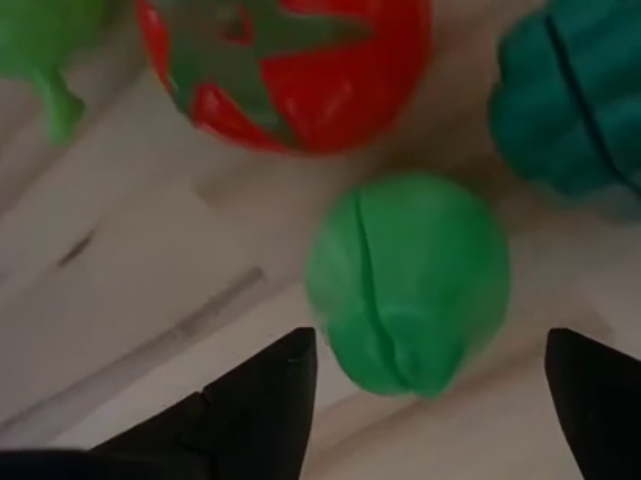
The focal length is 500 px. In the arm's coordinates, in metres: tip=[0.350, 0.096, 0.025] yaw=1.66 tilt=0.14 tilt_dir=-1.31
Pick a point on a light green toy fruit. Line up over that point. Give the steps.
Light green toy fruit: at (407, 266)
Spot straight below the gripper: (434, 356)
Error right in the picture ≈ -0.006 m
Error up in the picture ≈ 0.023 m
Picture right, in the arm's axes = (cos(yaw), sin(yaw)) = (cos(1.66), sin(1.66)) = (-0.089, 0.996)
Picture up, in the arm's axes = (-sin(yaw), cos(yaw)) = (-0.996, -0.089)
Move = error right · picture right + error up · picture up = -0.006 · (-0.089, 0.996) + 0.023 · (-0.996, -0.089) = (-0.022, -0.008) m
Target = tip + move = (0.350, 0.096) + (-0.022, -0.008) = (0.328, 0.088) m
Length of the move = √((-0.022)² + (-0.008)²) = 0.023 m
Lined up before the move (within 0.02 m)? 0.023 ≥ 0.02, so no
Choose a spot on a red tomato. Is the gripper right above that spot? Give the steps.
Red tomato: at (340, 87)
Spot straight below the gripper: (434, 356)
Error right in the picture ≈ -0.017 m
Error up in the picture ≈ 0.056 m
Picture right, in the arm's axes = (cos(yaw), sin(yaw)) = (cos(1.66), sin(1.66)) = (-0.089, 0.996)
Picture up, in the arm's axes = (-sin(yaw), cos(yaw)) = (-0.996, -0.089)
Move = error right · picture right + error up · picture up = -0.017 · (-0.089, 0.996) + 0.056 · (-0.996, -0.089) = (-0.054, -0.022) m
Target = tip + move = (0.350, 0.096) + (-0.054, -0.022) = (0.296, 0.074) m
Length of the move = √((-0.054)² + (-0.022)²) = 0.058 m
Lined up (within 0.02 m)? 0.058 ≥ 0.02, so no
